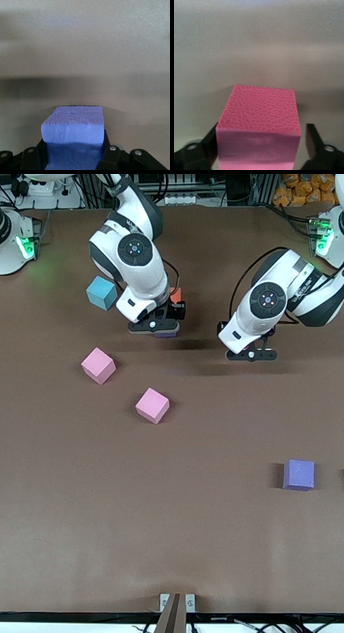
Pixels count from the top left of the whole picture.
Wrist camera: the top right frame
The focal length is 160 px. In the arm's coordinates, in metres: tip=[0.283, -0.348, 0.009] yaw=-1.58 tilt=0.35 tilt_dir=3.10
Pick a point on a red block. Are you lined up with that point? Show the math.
Red block: at (259, 128)
Spot straight below the gripper: (266, 120)
Gap right in the image ≈ 0.001 m
Gap up in the image ≈ 0.042 m (measured parallel to the ground, though from here the point appears below the landing spot)
Image right, in the arm's axes = (cos(yaw), sin(yaw)) = (cos(-1.58), sin(-1.58)) = (-0.009, -1.000)
Image up, in the arm's axes = (-sin(yaw), cos(yaw)) = (1.000, -0.009)
Move = gap right × image right + gap up × image up = 0.001 × (-0.009, -1.000) + 0.042 × (1.000, -0.009) = (0.042, -0.001) m
Target = tip + move = (0.283, -0.348) + (0.042, -0.001) = (0.325, -0.349) m
Distance to move = √(0.042² + (-0.001)²) = 0.042 m
Lined up (within 0.02 m)? 0.042 ≥ 0.02, so no
